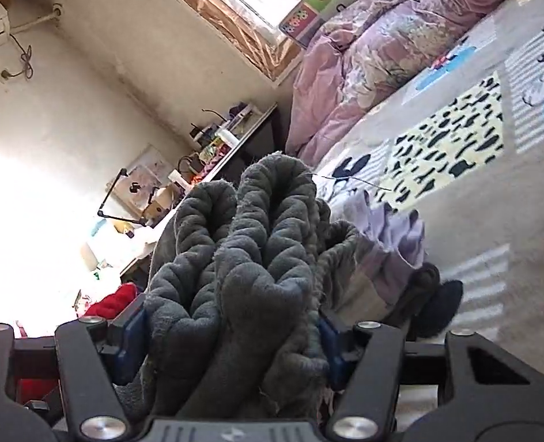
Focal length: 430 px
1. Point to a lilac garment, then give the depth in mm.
(397, 240), 376 mm
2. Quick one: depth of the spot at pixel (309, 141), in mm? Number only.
1542
